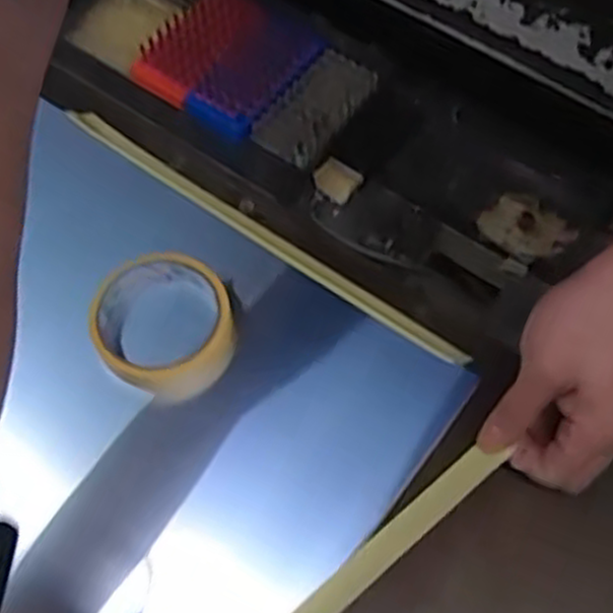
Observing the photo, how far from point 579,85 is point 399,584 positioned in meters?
0.369

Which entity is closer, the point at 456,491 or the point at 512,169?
the point at 456,491

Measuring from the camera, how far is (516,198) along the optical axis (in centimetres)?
58.2

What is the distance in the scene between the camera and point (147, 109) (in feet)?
1.997

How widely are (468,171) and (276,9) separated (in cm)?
20.9

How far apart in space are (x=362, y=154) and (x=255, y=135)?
8.5cm

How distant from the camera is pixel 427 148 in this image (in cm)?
61.7

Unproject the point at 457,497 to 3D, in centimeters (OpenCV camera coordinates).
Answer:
(8.7, 11.1, 44.6)

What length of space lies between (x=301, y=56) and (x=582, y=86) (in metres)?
0.210

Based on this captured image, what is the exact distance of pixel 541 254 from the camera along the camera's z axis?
0.562 m

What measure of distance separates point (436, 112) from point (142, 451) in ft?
1.209

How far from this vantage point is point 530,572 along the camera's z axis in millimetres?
460

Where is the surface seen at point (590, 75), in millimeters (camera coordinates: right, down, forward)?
(200, -160, 575)

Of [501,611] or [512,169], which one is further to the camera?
[512,169]

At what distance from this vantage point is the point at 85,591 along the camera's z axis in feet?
1.919

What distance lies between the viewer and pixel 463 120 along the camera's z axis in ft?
2.040

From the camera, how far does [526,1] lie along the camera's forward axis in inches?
23.72

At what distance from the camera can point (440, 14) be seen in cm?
60.4

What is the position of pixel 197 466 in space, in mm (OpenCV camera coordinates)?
(-96, 141, 680)

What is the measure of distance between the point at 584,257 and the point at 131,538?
416 millimetres
